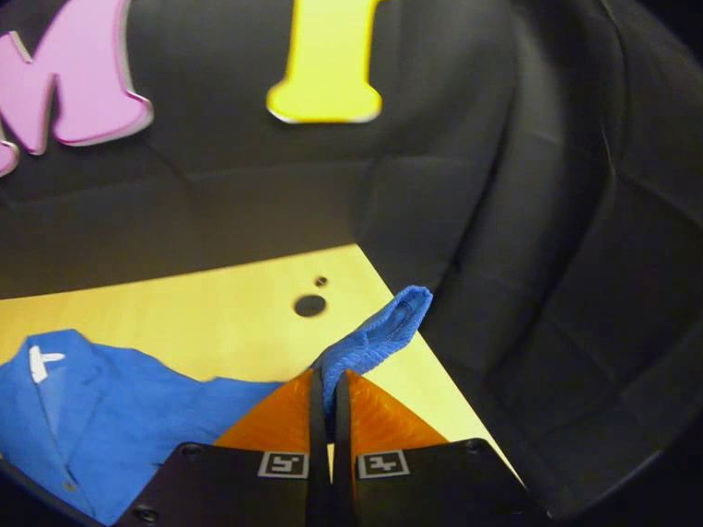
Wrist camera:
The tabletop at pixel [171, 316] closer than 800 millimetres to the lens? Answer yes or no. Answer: Yes
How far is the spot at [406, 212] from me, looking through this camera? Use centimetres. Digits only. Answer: 58.3
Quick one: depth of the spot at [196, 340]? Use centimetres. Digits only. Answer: 38.1
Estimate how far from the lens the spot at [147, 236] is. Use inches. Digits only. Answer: 15.8
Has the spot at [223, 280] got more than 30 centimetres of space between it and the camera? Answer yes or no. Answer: Yes
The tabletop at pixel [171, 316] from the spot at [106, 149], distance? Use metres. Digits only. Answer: 0.313
